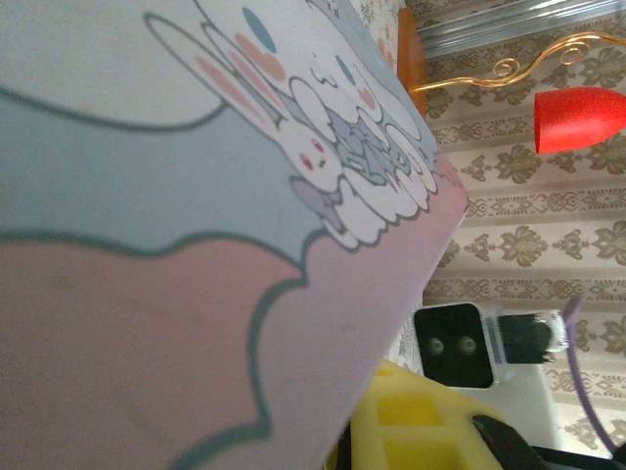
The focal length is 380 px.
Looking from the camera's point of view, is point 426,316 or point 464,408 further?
point 426,316

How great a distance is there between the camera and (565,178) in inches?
24.16

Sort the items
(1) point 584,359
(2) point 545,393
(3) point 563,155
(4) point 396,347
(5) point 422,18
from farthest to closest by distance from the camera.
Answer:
(5) point 422,18 > (3) point 563,155 > (1) point 584,359 > (4) point 396,347 > (2) point 545,393

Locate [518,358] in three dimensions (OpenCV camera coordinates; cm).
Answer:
(9.6, 5.8, 17.9)

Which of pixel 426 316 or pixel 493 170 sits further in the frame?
pixel 493 170

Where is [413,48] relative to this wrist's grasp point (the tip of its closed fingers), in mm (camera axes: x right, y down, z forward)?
(151, -329, 503)

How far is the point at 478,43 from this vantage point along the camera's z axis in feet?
2.278

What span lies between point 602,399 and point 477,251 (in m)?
0.279

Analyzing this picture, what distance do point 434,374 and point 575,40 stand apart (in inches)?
20.97

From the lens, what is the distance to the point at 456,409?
0.213 ft

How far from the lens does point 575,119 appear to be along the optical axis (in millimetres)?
463

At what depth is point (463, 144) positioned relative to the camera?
2.276 feet

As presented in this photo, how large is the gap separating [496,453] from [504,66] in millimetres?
684

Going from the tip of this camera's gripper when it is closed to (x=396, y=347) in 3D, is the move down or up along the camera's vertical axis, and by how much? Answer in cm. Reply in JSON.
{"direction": "down", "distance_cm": 10.9}

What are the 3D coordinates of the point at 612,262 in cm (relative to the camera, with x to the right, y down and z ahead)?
(45.1, 4.1, 57.3)

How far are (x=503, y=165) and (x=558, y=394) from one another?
375 millimetres

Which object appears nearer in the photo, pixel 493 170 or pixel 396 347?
pixel 396 347

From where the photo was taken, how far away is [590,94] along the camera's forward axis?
1.514 ft

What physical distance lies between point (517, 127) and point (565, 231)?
7.62 inches

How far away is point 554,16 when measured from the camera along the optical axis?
634 millimetres

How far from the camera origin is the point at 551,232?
61.4 cm

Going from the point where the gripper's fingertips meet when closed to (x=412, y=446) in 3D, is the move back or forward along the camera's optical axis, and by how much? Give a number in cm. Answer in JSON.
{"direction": "back", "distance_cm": 3.5}

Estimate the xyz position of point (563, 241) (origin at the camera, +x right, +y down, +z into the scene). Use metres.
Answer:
(0.396, 0.009, 0.604)

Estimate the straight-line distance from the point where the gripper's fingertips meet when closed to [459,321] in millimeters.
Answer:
120

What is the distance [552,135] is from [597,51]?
0.271m

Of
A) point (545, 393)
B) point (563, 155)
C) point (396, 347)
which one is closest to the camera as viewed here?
point (545, 393)

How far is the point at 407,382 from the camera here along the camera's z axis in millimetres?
75
